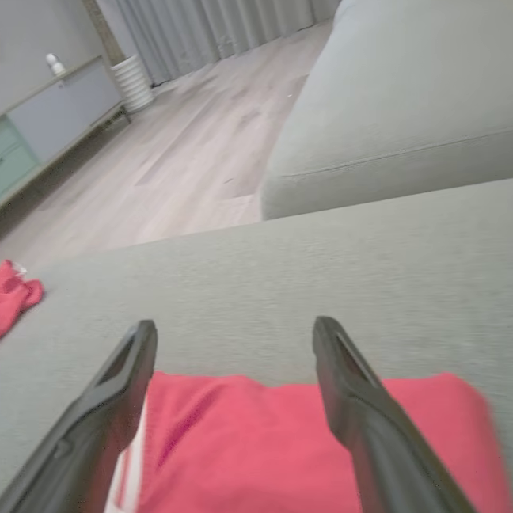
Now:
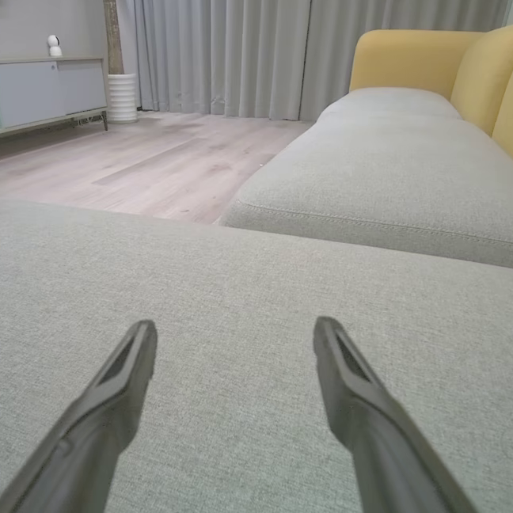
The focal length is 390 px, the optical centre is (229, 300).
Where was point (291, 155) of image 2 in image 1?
[314, 93]
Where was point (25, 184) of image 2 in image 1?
[80, 209]
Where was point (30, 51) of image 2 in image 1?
[36, 79]
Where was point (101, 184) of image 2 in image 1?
[144, 183]
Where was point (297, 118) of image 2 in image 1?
[312, 22]
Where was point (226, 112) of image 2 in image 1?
[236, 50]
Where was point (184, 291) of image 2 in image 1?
[237, 341]
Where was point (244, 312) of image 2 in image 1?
[302, 353]
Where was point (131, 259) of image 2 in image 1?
[179, 311]
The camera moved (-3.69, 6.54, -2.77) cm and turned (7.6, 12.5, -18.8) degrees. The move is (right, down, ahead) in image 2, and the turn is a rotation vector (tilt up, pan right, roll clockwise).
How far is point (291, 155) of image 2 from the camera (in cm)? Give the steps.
Same point in image 1: (314, 93)
Lens distortion: small
Without the rotation = (314, 93) rotated by (-7.6, -12.5, 18.8) degrees = (275, 182)
Disparity in y = 182 - 155 = 27 px
Pixels from centre = 182 - 300 = -118 px
Depth = (focal length * move down - pixels from centre * move ahead) / disparity = (390 * 6.54 - (-118) * (-2.77)) / 27 = (2550.6 - 326.86) / 27 = 2223.74 / 27 = 82.4 cm
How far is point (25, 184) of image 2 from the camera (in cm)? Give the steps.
Same point in image 1: (80, 209)
Lens distortion: small
Without the rotation = (80, 209) rotated by (-7.6, -12.5, 18.8) degrees = (14, 194)
Disparity in x = 14 - 25 = -11 px
Pixels from centre = 14 - 229 = -215 px
Depth = (focal length * move right - pixels from centre * move ahead) / disparity = (390 * (-3.69) - (-215) * (-2.77)) / (-11) = (-1439.1 - 595.55) / (-11) = -2034.65 / (-11) = 185.0 cm
